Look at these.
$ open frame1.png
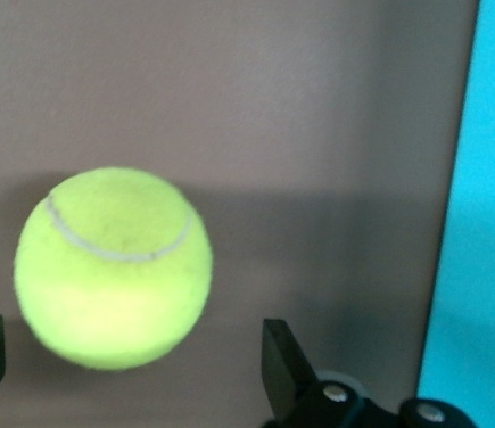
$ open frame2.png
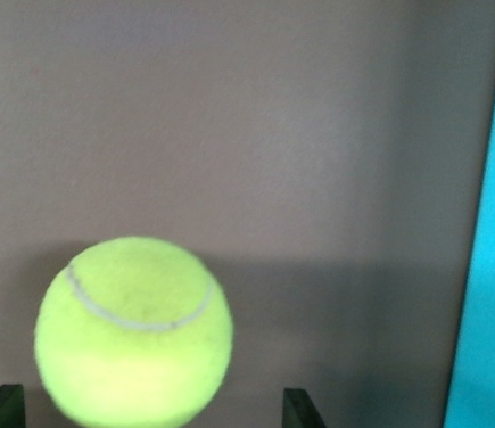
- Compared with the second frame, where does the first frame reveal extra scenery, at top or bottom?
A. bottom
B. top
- A. bottom
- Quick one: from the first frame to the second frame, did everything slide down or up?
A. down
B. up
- A. down
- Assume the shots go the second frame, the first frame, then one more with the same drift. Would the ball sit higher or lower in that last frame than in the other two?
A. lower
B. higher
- B. higher
